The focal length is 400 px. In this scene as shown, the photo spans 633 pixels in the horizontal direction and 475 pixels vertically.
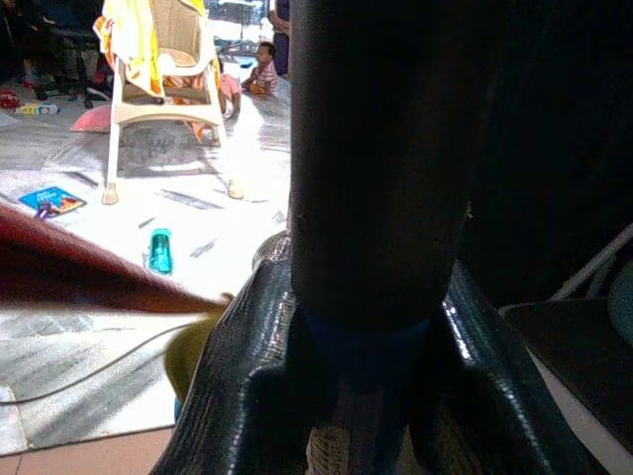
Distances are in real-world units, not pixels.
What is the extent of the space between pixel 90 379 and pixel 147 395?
15.2 centimetres

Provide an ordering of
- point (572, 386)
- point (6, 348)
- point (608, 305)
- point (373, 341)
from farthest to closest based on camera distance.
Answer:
point (6, 348) > point (608, 305) > point (572, 386) > point (373, 341)

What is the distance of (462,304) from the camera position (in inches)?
2.48

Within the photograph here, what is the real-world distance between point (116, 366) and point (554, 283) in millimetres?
1086

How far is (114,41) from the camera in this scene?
156.1 centimetres

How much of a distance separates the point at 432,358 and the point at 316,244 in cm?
2.7

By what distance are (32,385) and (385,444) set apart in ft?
3.789

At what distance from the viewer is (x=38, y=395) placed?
3.050 feet

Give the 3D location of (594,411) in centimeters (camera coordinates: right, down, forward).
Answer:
(40.6, 26.1, 58.7)

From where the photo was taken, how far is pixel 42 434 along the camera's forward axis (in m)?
0.859

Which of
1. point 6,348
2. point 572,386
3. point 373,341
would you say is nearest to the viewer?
point 373,341

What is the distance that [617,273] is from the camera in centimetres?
84.6

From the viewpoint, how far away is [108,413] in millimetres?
916

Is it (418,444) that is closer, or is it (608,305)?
(418,444)

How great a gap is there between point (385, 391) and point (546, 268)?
0.967 metres

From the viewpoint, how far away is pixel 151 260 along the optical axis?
52.91 inches

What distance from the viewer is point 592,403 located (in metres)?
0.599

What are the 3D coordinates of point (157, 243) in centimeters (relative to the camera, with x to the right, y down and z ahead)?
(-56.0, 4.0, 140.2)

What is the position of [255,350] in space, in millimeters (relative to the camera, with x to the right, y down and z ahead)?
(-9, 17, 57)

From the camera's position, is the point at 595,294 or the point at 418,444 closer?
the point at 418,444

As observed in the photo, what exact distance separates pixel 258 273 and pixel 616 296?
0.976m

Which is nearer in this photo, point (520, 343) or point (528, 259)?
point (520, 343)

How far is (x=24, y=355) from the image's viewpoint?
1011mm
